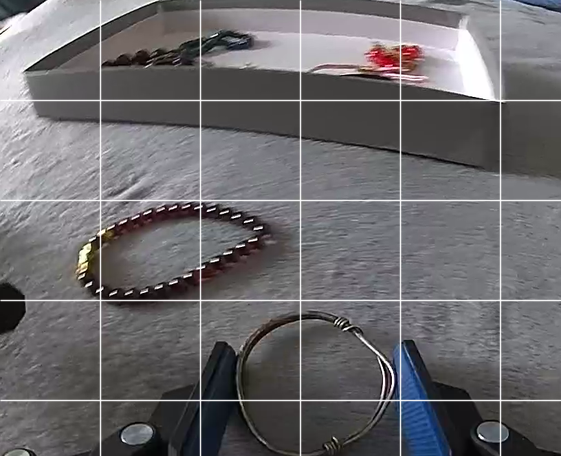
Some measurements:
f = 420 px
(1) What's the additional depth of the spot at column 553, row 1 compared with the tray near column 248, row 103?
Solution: In this image, the spot at column 553, row 1 is behind the tray near column 248, row 103 by roughly 40.2 centimeters.
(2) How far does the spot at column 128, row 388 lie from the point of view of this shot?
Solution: The z-distance from the camera to the spot at column 128, row 388 is 11.7 centimeters.
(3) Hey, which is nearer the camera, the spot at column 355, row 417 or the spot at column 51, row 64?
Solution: Between the spot at column 355, row 417 and the spot at column 51, row 64, the one that comes first in depth is the spot at column 355, row 417.
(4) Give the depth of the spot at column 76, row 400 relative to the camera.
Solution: The camera sees the spot at column 76, row 400 at a depth of 11.3 centimeters.
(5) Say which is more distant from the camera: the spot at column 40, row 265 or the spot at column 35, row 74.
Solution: As for the spot at column 40, row 265 and the spot at column 35, row 74, the farther away is the spot at column 35, row 74.
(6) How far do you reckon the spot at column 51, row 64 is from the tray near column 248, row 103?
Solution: The 3D distance between the spot at column 51, row 64 and the tray near column 248, row 103 comes to 17.0 centimeters.
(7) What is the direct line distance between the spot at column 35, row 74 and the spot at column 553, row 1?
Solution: A straight line from the spot at column 35, row 74 to the spot at column 553, row 1 would be 85.1 centimeters long.
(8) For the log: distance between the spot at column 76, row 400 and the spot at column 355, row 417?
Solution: The distance separating the spot at column 76, row 400 and the spot at column 355, row 417 is roughly 8.5 centimeters.
